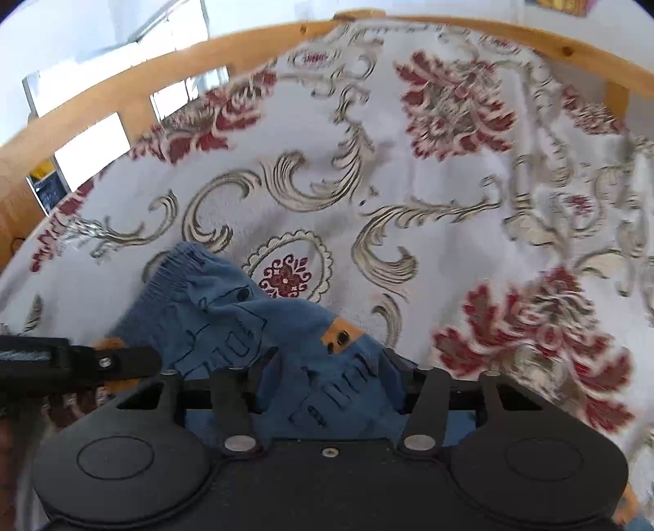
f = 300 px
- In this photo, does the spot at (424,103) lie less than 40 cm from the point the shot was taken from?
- yes
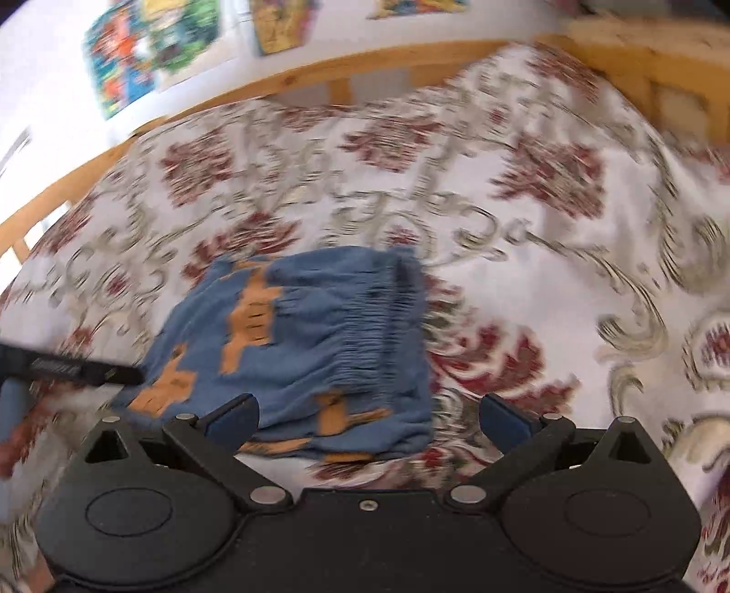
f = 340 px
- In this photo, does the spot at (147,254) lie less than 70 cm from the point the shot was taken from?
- yes
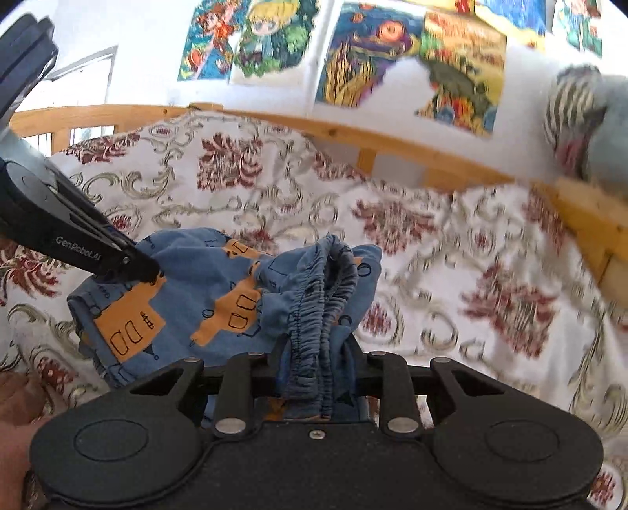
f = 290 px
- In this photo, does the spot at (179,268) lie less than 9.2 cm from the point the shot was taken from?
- no
